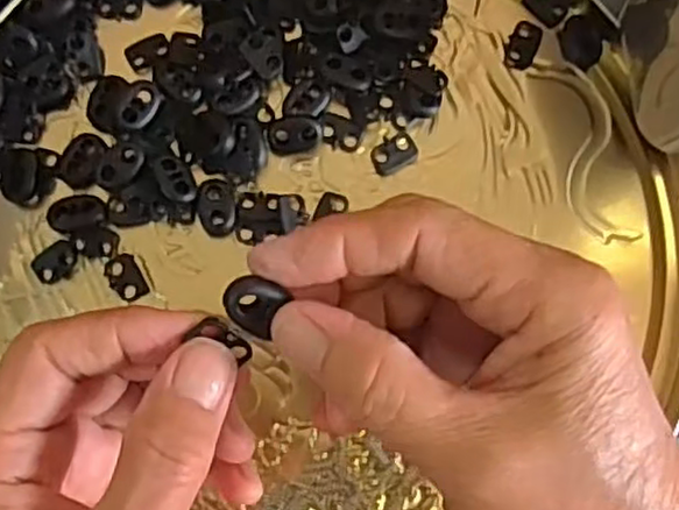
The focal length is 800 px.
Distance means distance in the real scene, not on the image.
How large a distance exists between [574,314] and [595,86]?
0.551 feet

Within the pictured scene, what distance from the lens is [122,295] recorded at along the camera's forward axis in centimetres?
31.3

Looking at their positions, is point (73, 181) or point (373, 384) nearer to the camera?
point (373, 384)

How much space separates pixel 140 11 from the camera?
0.336 metres

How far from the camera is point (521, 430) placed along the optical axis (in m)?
0.192

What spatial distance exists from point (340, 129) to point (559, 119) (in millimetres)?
89

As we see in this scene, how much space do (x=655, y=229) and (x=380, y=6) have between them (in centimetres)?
14.2

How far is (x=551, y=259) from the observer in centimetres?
19.9

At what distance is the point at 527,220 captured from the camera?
1.045 ft

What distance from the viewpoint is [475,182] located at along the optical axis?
32.3 centimetres

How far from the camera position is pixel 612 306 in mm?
196

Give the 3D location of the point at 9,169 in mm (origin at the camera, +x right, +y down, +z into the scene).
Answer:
(-128, -33, 313)

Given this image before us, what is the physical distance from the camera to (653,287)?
1.046ft

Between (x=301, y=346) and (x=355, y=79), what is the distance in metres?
0.147

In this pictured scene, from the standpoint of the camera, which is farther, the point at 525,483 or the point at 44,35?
the point at 44,35

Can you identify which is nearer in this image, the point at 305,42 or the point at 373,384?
the point at 373,384

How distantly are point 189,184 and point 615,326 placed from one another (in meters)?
0.177

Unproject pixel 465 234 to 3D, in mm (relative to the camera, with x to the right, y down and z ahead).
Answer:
(31, -5, 199)

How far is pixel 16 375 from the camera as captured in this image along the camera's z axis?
202mm

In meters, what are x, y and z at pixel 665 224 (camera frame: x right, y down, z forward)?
(0.129, -0.012, 0.321)
